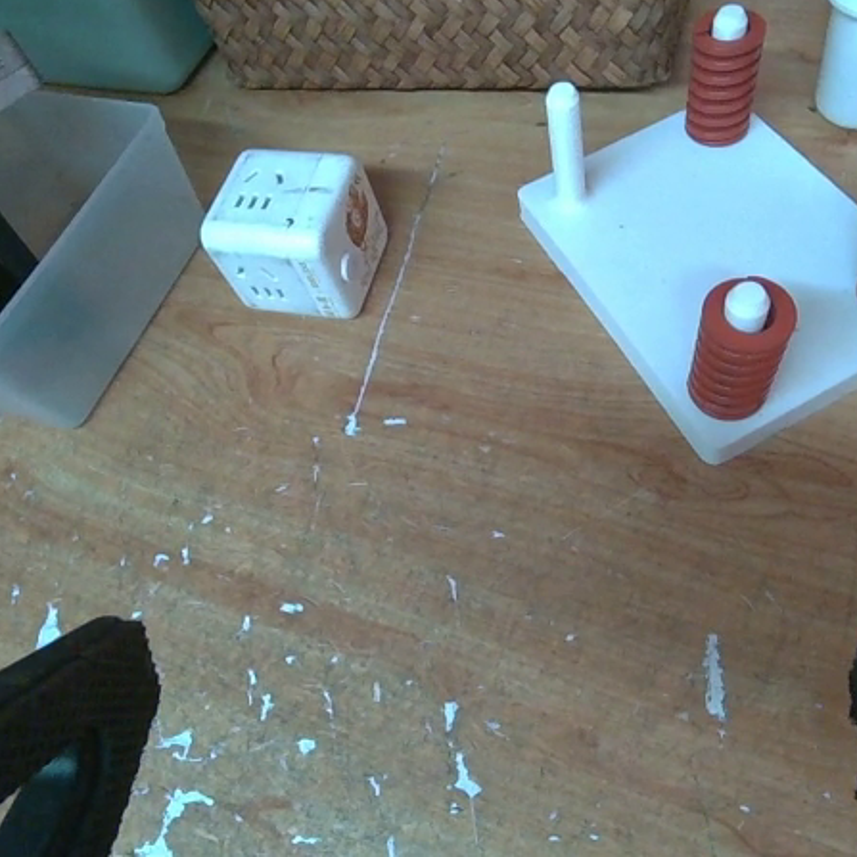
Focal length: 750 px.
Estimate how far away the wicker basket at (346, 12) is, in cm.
39.6
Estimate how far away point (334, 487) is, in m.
0.306
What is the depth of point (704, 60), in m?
0.316
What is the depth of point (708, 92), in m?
0.327
